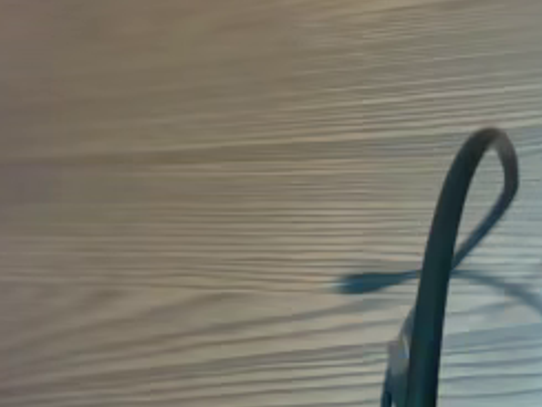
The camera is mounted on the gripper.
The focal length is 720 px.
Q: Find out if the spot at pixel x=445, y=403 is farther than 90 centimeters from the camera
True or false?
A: False.
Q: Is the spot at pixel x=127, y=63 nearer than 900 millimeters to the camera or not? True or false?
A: True.
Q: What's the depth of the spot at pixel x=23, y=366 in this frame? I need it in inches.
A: Roughly 20.4 inches.
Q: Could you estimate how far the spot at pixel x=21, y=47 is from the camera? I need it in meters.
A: Roughly 0.584 meters.
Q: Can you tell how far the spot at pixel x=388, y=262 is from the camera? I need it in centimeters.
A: Roughly 40.7 centimeters.
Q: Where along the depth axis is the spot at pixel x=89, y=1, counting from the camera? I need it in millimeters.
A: Roughly 562 millimeters.
